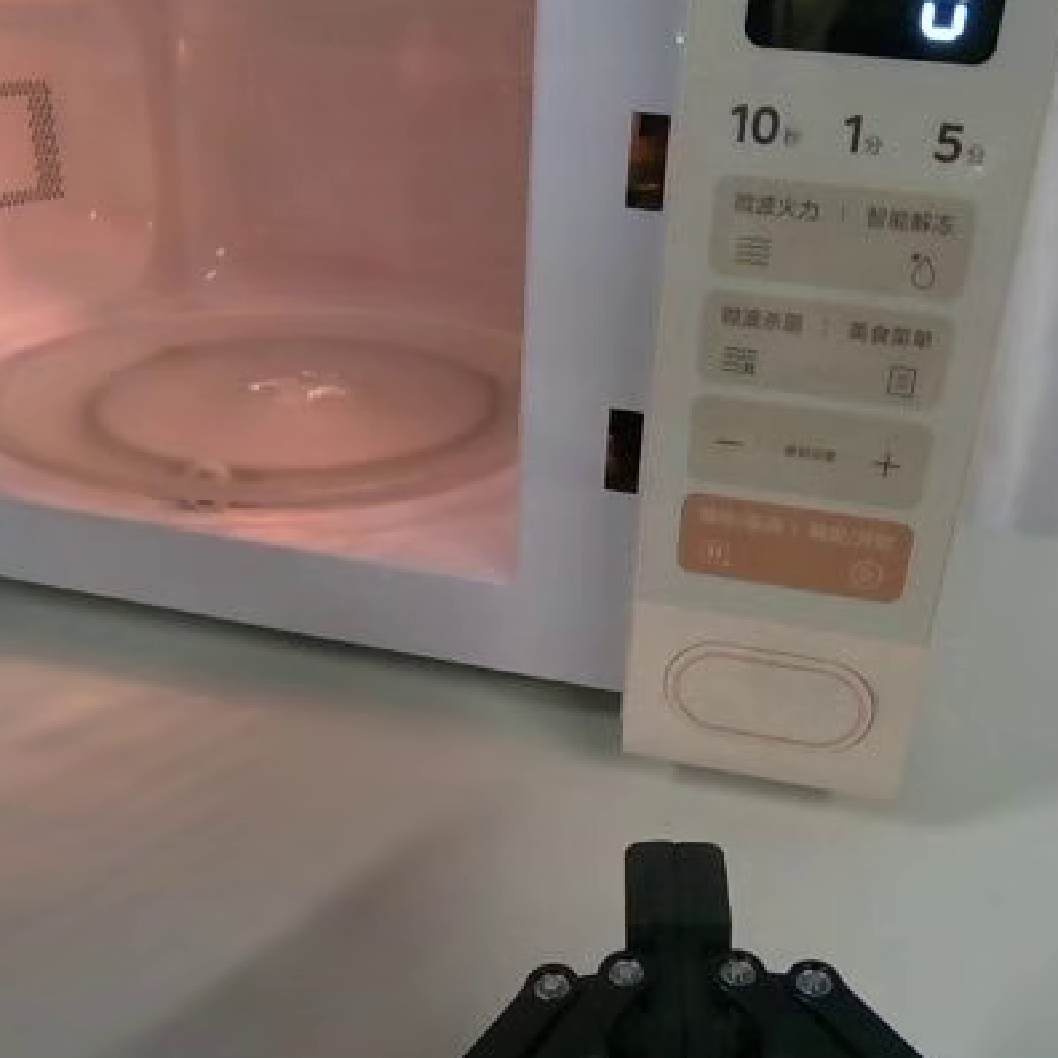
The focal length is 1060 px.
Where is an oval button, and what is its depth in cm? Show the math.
Location: (733, 687)
Edge pixels: (665, 675), (873, 715)
Size in pixels = sqrt((873 - 665)^2 + (715 - 675)^2) = 212 px
True size ≈ 5.8 cm
Distance from the camera = focal length * true size / size in pixels = 1060 * 5.8 / 212 = 29.0 cm
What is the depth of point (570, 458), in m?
0.281
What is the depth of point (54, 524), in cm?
35.0
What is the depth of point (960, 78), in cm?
22.1
